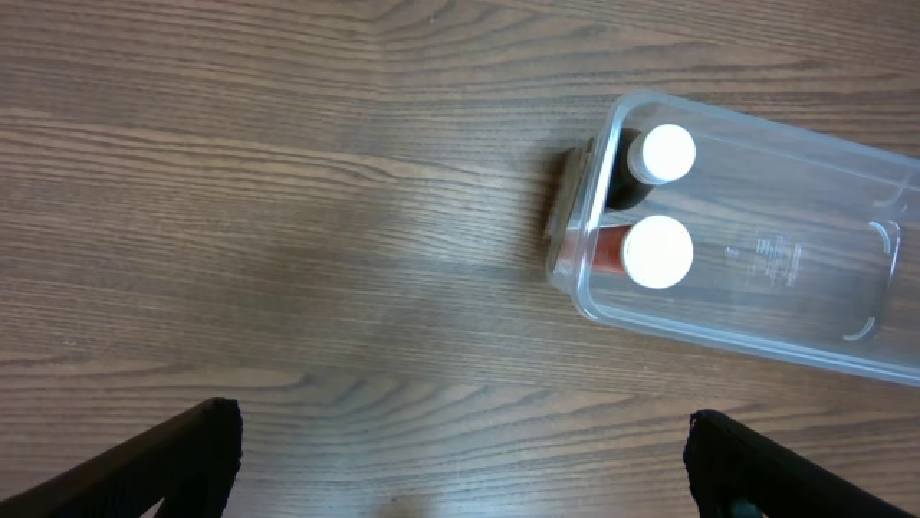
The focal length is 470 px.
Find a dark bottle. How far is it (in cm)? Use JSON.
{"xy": [656, 153], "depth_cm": 24.0}
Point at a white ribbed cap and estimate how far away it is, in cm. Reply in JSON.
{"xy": [656, 252], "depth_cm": 21.7}
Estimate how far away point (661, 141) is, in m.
0.240
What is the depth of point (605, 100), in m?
0.357
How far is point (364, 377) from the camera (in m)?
0.343
